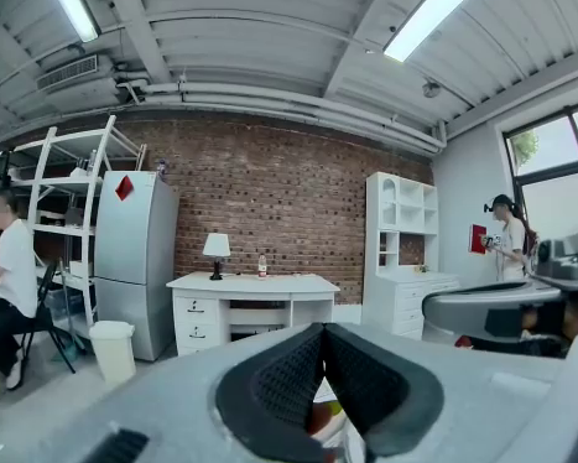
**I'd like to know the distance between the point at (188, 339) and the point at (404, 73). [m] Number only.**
3.137

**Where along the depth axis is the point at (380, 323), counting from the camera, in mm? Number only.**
1640

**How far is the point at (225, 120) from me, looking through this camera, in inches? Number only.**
79.1

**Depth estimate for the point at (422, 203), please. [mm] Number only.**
1948

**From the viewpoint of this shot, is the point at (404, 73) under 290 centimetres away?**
yes

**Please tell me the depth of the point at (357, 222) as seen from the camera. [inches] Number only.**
83.8

